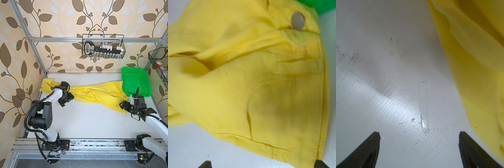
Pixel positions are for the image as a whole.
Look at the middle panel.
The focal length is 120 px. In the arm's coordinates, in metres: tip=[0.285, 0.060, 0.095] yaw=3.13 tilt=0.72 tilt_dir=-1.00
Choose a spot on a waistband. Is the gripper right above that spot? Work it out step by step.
Waistband: pixel (323, 100)
Going straight down, the gripper lands at: (283, 147)
Error right in the picture ≈ 0.051 m
Error up in the picture ≈ 0.056 m
Picture right, in the arm's axes = (cos(yaw), sin(yaw)) = (cos(3.13), sin(3.13)) = (-1.000, 0.012)
Picture up, in the arm's axes = (-sin(yaw), cos(yaw)) = (-0.012, -1.000)
Move = error right * picture right + error up * picture up = 0.051 * (-1.000, 0.012) + 0.056 * (-0.012, -1.000) = (-0.052, -0.055) m
Goal = tip + move = (0.285, 0.060) + (-0.052, -0.055) = (0.233, 0.005) m
Distance to move = sqrt((-0.052)^2 + (-0.055)^2) = 0.076 m
Lined up (within 0.02 m)? 0.076 >= 0.02, so no
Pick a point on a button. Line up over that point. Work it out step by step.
Button: pixel (297, 19)
Going straight down, the gripper lands at: (283, 147)
Error right in the picture ≈ 0.027 m
Error up in the picture ≈ 0.151 m
Picture right, in the arm's axes = (cos(yaw), sin(yaw)) = (cos(3.13), sin(3.13)) = (-1.000, 0.012)
Picture up, in the arm's axes = (-sin(yaw), cos(yaw)) = (-0.012, -1.000)
Move = error right * picture right + error up * picture up = 0.027 * (-1.000, 0.012) + 0.151 * (-0.012, -1.000) = (-0.029, -0.151) m
Goal = tip + move = (0.285, 0.060) + (-0.029, -0.151) = (0.256, -0.091) m
Distance to move = sqrt((-0.029)^2 + (-0.151)^2) = 0.154 m
Lined up to begin with (within 0.02 m)? 0.154 >= 0.02, so no
